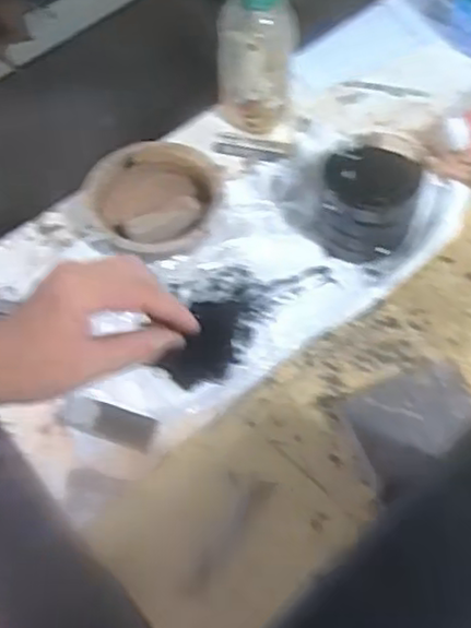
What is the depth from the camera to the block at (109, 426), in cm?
60.2
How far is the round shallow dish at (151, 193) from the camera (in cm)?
72.0
